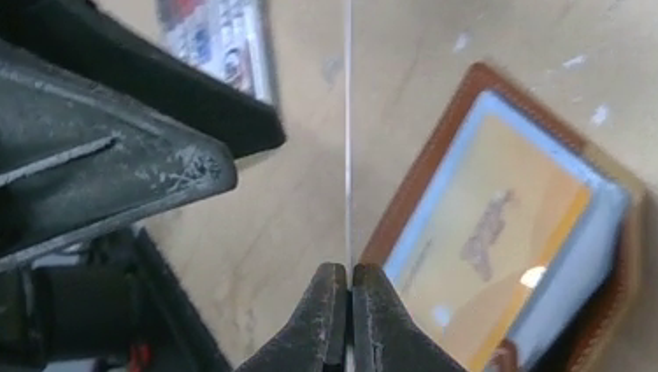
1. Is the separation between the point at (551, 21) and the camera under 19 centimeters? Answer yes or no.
no
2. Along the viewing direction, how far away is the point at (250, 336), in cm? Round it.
42
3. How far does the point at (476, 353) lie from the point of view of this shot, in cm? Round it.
27
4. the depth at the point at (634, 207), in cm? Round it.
24
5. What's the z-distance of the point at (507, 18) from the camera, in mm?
281
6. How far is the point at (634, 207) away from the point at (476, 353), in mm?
78
